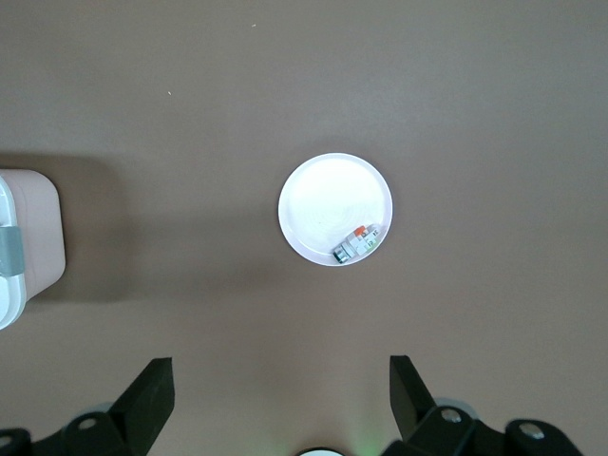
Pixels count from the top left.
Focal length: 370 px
The surface at 316,354 and the surface at 341,306: distance? No need to be exact. Answer in a sentence.
Taking depth into account, the surface at 316,354 and the surface at 341,306 are 103 mm apart.
Would the surface at 238,112 be more than 800 mm from the camera in this shot? Reply YES or NO.
NO
Quick check: how far is the surface at 237,273 from the surface at 527,173? No need to be exact. Answer in a sentence.
The 3D distance between the surface at 237,273 and the surface at 527,173 comes to 512 mm.
Say the depth of the surface at 60,145. No need to be exact. Answer in a sentence.
The surface at 60,145 sits 596 mm from the camera.
Give me the direct distance from the surface at 165,249 to the surface at 238,112. No need to be exact. Answer in a sentence.
The straight-line distance between the surface at 165,249 and the surface at 238,112 is 261 mm.
What's the depth of the surface at 341,306 in this frame? No need to be exact. Answer in a sentence.
The camera's distance to the surface at 341,306 comes out to 645 mm.
